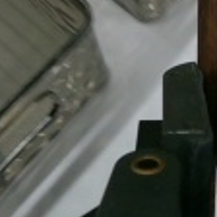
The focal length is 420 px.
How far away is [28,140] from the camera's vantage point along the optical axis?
0.663ft

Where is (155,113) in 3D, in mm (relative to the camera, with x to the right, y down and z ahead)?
(27, 3, 231)

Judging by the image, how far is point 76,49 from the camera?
169 millimetres

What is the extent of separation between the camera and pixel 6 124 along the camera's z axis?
0.169 metres

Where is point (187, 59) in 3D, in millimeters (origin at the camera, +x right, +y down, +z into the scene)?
(45, -28, 235)

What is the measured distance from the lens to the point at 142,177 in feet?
0.217

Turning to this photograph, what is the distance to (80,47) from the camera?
170 mm

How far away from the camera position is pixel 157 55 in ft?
0.780

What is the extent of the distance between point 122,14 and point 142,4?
27mm

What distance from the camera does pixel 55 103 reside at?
0.196 metres

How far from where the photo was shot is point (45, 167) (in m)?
0.234

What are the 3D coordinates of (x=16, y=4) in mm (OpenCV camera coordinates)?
(-53, -61, 253)

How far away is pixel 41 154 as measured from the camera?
23.5 centimetres
